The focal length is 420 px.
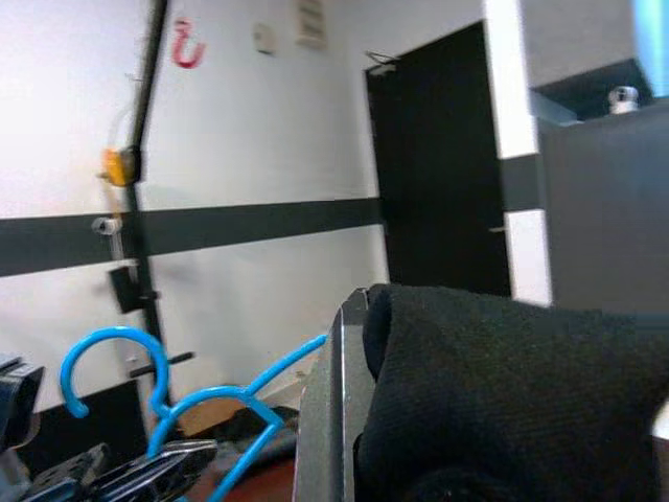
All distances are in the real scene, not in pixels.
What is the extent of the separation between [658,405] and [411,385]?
4.4 centimetres

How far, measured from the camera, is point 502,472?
7.2 centimetres

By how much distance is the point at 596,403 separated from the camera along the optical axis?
71 millimetres

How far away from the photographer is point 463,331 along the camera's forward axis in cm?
6.6

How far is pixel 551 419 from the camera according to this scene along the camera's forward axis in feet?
0.230

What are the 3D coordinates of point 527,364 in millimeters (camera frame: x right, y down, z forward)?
(32, 20, 69)

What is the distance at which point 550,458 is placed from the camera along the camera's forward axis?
0.071 meters

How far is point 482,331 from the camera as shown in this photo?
0.067 metres

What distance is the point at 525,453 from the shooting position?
70mm

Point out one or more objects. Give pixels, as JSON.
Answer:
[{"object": "cloth", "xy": [502, 397]}]

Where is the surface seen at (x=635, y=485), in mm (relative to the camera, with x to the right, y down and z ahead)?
(53, 42, 73)

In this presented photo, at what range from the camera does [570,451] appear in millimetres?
71
